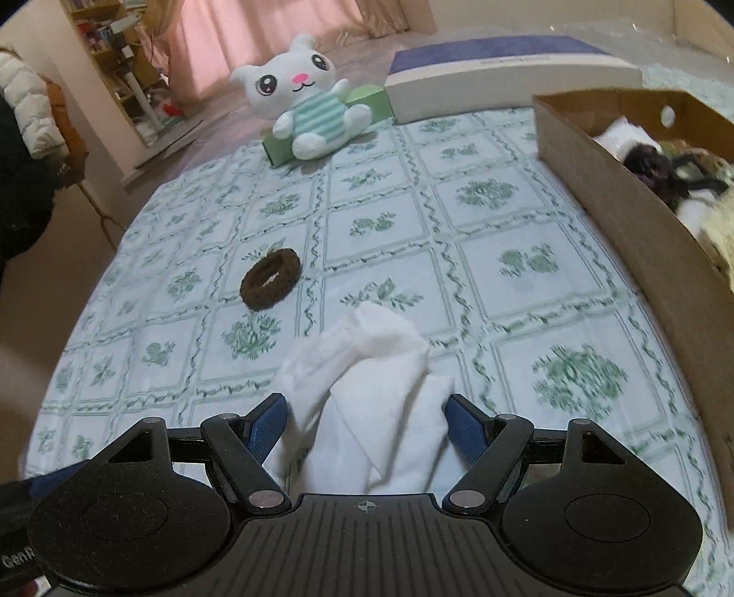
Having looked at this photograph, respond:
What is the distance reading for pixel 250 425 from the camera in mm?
108

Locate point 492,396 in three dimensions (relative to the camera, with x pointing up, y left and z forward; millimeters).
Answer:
(-40, -63, 160)

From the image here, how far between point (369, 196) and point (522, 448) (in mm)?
273

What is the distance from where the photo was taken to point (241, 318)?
0.255 meters

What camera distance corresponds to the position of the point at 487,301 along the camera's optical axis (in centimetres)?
19.5

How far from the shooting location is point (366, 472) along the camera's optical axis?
12.7 cm

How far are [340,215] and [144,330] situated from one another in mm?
225

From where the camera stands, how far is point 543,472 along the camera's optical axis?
0.126m

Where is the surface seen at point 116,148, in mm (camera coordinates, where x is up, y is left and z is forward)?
(779, 1154, 1140)

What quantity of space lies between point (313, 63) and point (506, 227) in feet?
1.042

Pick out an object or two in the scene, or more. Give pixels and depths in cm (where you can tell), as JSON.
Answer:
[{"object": "crumpled white cloth", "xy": [367, 358]}, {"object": "brown scrunchie", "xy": [271, 278], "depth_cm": 27.4}, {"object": "cardboard box", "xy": [610, 193], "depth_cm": 16.6}, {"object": "white plush rabbit", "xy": [312, 106], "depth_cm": 35.6}, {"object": "green-patterned tablecloth", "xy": [496, 257], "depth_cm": 21.4}]

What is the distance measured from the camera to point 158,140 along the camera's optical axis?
1.284 metres

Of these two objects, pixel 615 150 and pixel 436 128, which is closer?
pixel 615 150

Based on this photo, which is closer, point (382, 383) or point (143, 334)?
point (382, 383)

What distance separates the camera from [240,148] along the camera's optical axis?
21.91 inches

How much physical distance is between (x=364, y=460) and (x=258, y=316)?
157 millimetres

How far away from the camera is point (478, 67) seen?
0.325 m

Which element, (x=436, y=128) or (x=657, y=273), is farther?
(x=436, y=128)
